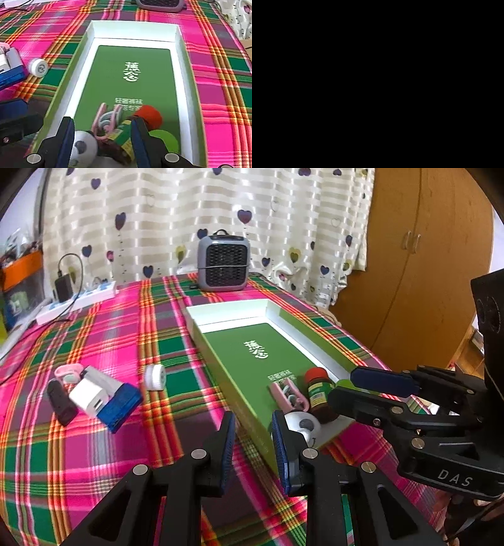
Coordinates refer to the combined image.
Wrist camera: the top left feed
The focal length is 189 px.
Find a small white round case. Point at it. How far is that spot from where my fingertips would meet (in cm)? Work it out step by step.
Where the fingertips would meet: pixel (102, 126), depth ≈ 12.9 cm
Small white round case: pixel (38, 67), depth ≈ 26.0 cm
Forward = object depth - fingertip depth = 26.0 - 12.9 = 13.1 cm
Right of the fingertips ≈ -9.0 cm
Down from the fingertips ≈ -4.7 cm
Total distance = √(forward² + right² + down²) = √(13.1² + (-9.0)² + (-4.7)²) = 16.6 cm
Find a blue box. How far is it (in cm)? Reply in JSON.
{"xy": [9, 77], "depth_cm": 26.0}
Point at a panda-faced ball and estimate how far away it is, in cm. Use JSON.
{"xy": [83, 147], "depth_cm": 15.5}
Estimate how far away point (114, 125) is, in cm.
17.9
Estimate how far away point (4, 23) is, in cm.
47.2
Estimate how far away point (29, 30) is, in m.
0.40
